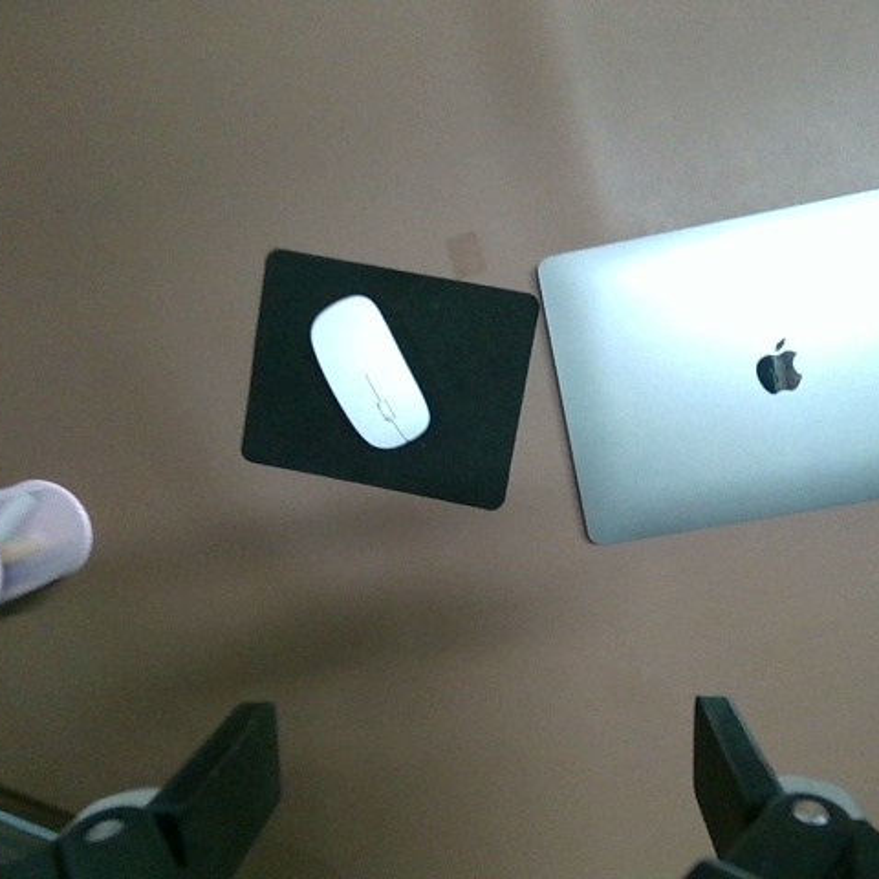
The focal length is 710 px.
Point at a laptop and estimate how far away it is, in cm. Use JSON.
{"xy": [795, 358], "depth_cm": 49.3}
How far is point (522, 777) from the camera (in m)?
0.559
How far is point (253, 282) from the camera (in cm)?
52.6
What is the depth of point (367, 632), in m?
0.554
